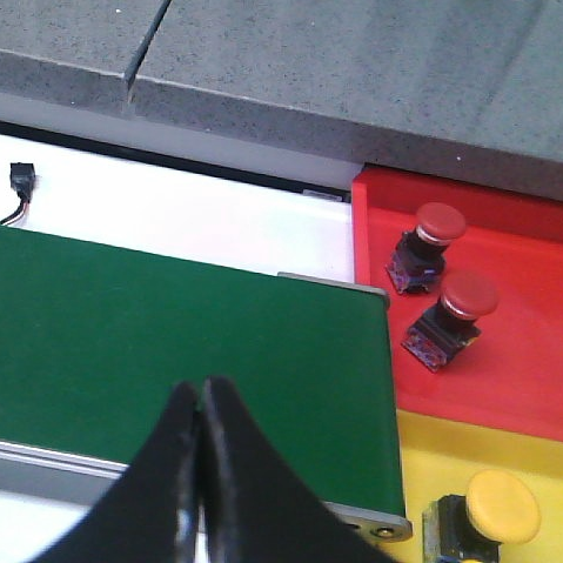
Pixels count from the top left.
- Before I pick it up, is the red button located at (469, 297) wider than 8 cm?
- no
- Is the red button located at (469, 297) farther from the camera than the yellow button located at (501, 504), or is it the other way around?
- The red button lies farther out.
- Estimate how far from the lens the yellow tray located at (443, 451) is.
- Roughly 39.1 cm from the viewpoint.
